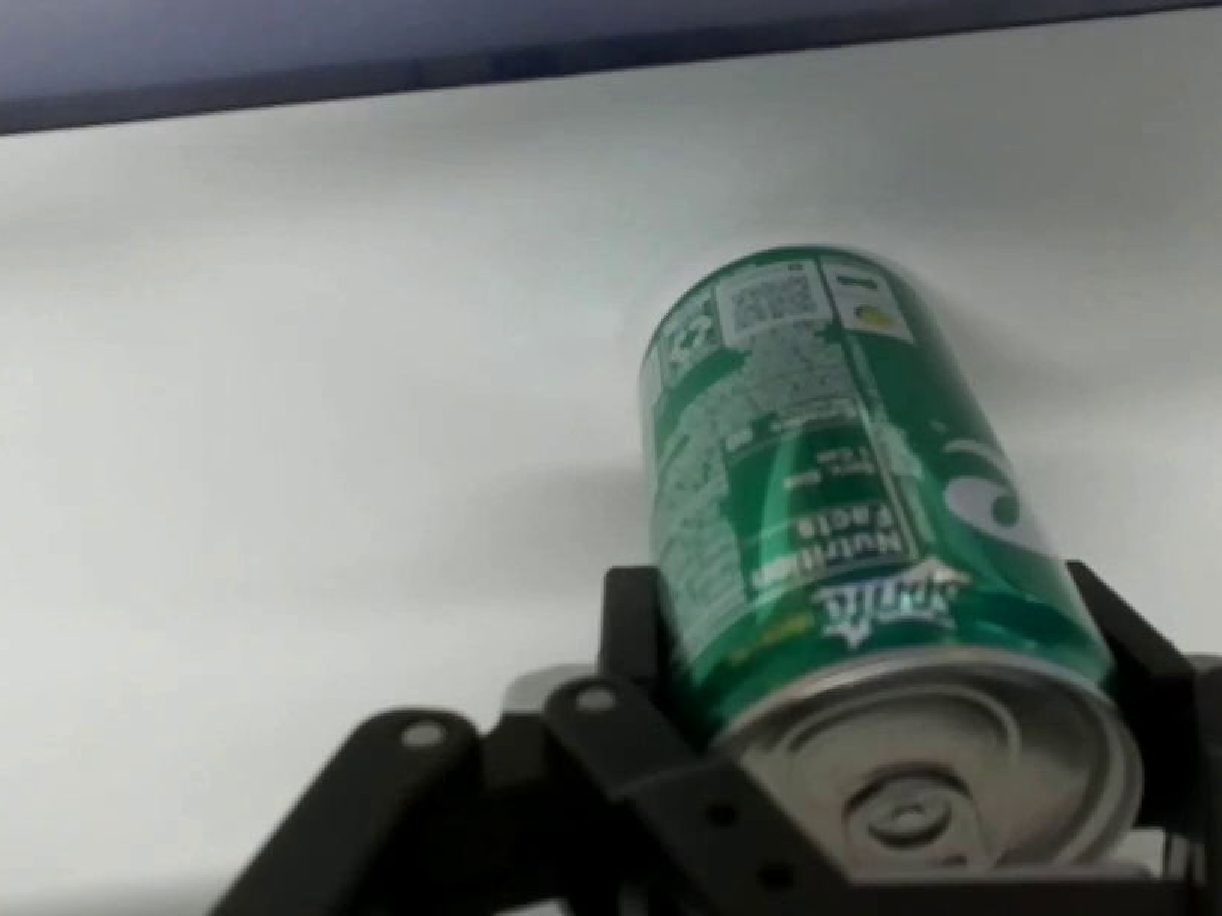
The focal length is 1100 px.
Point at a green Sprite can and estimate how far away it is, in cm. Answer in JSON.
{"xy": [894, 659], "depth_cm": 12.3}
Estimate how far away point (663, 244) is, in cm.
19.2
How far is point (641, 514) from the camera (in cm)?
23.8
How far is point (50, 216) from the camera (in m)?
0.17
